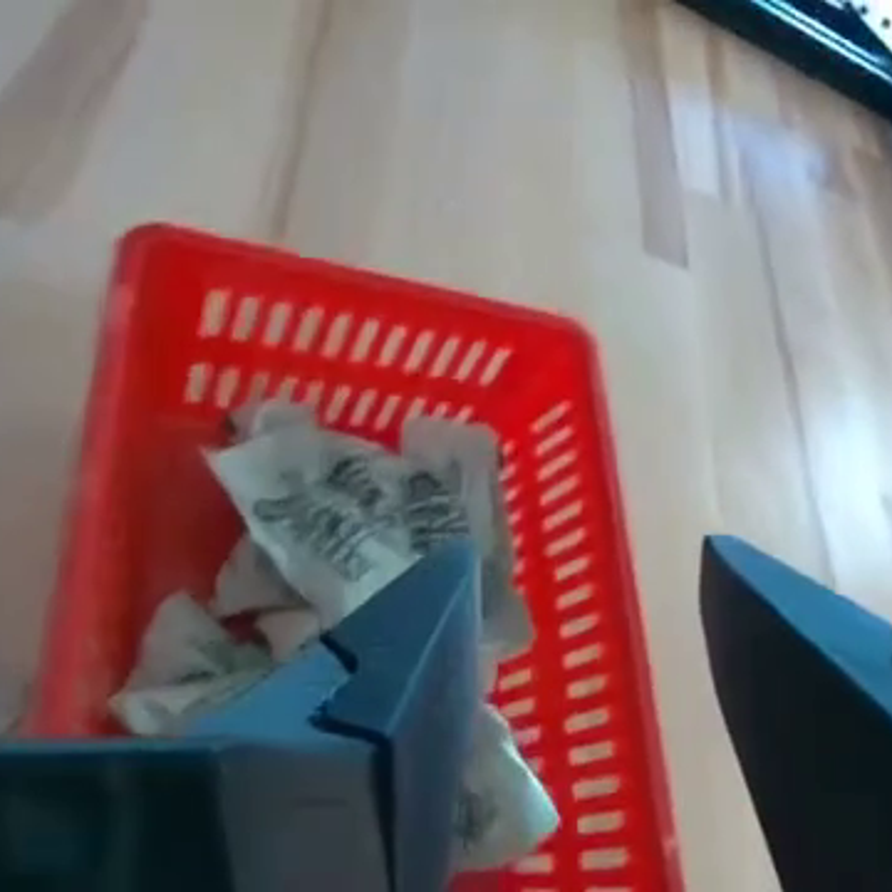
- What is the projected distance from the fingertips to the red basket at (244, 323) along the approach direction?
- ~8.7 cm
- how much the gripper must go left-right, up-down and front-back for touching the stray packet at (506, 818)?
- Left: 1.6 cm, down: 7.2 cm, forward: 3.0 cm
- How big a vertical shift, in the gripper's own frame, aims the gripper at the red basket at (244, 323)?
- Up: 1.7 cm
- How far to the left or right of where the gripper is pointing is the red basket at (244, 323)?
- Left: 7.7 cm
